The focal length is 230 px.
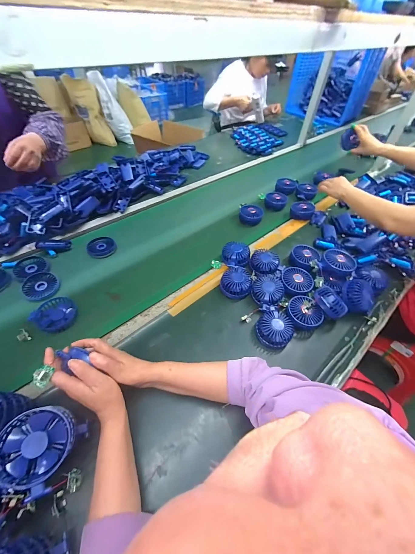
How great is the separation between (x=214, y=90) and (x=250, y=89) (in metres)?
0.23

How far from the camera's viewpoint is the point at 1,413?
1.135ft

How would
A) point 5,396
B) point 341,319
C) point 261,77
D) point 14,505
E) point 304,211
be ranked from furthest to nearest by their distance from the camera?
point 261,77
point 304,211
point 341,319
point 5,396
point 14,505

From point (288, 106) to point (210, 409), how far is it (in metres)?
2.08

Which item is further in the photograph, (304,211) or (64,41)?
(304,211)

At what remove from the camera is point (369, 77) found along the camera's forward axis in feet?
5.00

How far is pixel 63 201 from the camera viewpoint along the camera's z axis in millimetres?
763

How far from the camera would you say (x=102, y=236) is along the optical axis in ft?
2.47

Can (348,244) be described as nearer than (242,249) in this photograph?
No

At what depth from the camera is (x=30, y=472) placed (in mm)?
314

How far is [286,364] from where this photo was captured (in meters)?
0.53

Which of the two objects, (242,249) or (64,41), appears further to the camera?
(242,249)

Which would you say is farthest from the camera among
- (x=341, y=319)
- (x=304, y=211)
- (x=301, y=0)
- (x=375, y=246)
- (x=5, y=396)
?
(x=304, y=211)

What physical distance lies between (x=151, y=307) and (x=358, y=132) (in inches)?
41.56

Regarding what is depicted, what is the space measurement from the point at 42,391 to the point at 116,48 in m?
0.59

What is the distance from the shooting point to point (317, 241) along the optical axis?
0.78 meters

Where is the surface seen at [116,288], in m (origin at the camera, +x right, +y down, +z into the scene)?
(-0.261, 0.032, 0.656)

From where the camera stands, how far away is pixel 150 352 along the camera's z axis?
522mm

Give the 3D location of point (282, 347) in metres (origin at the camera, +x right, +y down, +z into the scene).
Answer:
(0.177, 0.165, 0.542)

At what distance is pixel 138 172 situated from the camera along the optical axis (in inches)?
37.32

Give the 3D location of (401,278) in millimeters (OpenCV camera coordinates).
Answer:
(608, 3, 718)

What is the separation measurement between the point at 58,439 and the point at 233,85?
1.85m

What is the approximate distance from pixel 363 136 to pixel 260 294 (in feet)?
2.76
